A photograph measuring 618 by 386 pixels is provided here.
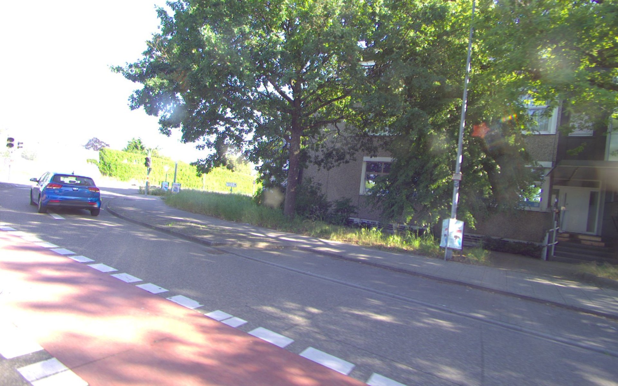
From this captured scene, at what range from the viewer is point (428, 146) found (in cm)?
1188

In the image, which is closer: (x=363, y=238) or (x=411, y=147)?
(x=363, y=238)

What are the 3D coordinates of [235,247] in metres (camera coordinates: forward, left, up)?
(8.72, 2.06, -1.22)

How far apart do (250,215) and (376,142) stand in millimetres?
10358

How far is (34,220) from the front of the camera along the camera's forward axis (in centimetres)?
933

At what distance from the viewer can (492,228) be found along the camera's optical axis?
55.6 feet

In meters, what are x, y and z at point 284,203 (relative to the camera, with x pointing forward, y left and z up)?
(16.40, 1.33, -0.11)

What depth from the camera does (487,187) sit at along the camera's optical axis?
11115mm

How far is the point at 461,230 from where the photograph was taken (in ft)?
32.4

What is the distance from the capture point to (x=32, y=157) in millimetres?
55723

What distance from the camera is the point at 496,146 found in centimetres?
1230

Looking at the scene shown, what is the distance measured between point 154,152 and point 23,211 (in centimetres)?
6449

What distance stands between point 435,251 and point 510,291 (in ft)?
12.2

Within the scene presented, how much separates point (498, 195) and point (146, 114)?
14.1 m

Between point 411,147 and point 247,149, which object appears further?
point 247,149

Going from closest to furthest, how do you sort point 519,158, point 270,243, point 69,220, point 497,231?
point 270,243 < point 69,220 < point 519,158 < point 497,231

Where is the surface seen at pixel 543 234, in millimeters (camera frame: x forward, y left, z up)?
(15824, -11588, -1557)

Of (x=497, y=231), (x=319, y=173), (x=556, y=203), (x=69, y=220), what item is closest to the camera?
(x=69, y=220)

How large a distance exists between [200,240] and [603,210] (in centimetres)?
1778

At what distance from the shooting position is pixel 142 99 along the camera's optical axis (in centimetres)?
1100

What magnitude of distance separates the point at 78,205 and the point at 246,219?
5983 millimetres

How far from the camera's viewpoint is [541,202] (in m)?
16.0

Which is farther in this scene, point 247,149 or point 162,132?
point 247,149
